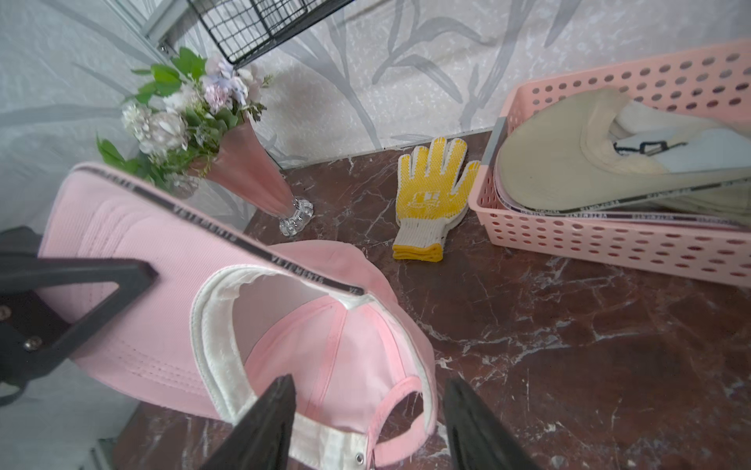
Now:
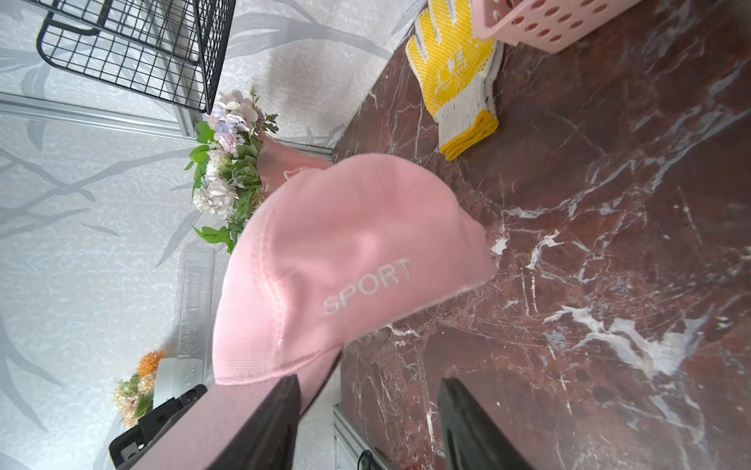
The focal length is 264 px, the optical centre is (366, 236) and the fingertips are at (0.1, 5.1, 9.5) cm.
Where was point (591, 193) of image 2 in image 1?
[481, 344]
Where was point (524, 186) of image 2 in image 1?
[441, 313]
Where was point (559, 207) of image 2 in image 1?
[458, 342]
